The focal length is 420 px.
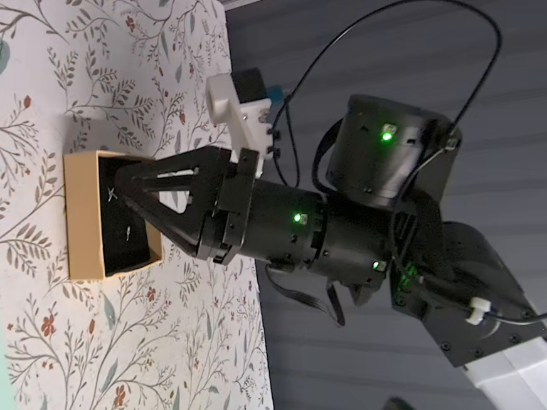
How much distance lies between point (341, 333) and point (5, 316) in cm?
61.1

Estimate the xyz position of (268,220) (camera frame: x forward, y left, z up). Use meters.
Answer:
(0.301, 0.006, -0.010)

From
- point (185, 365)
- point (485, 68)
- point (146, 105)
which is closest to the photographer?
point (146, 105)

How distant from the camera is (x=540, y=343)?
0.309 m

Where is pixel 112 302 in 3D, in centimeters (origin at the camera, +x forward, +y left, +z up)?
(33.3, 13.3, -7.7)

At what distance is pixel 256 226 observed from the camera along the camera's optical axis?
300 millimetres

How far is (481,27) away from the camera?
2.144 ft

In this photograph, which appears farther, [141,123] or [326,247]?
[141,123]

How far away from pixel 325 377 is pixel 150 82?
575 millimetres

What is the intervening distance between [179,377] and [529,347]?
0.294 metres

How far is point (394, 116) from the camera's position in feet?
0.922

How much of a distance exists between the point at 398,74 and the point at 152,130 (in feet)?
1.362

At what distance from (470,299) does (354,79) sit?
1.532 ft

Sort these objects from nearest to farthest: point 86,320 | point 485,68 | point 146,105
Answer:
1. point 86,320
2. point 146,105
3. point 485,68

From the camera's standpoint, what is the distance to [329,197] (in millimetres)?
324

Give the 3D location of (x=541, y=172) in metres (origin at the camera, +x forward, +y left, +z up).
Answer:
(0.668, -0.339, 0.043)

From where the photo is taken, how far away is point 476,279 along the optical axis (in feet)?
0.975

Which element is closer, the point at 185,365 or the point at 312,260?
the point at 312,260

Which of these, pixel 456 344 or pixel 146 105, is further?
pixel 146 105

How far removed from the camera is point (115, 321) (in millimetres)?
336

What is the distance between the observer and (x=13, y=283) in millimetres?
233

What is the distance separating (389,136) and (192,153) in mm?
127

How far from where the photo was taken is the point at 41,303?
0.256 m
